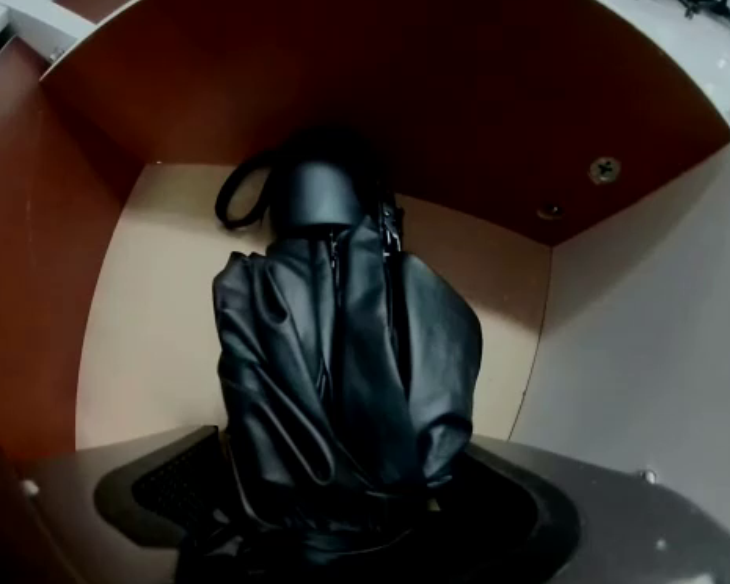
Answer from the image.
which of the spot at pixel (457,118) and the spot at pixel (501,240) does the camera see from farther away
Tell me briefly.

Probably the spot at pixel (501,240).

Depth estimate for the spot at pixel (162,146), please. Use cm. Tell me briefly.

Roughly 12.0cm.

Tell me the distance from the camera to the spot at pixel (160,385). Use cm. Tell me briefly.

Around 10.3cm.

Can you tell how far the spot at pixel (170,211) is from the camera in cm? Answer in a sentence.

It's 12.6cm away.

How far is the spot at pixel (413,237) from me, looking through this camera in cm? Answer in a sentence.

Its depth is about 12.5cm.

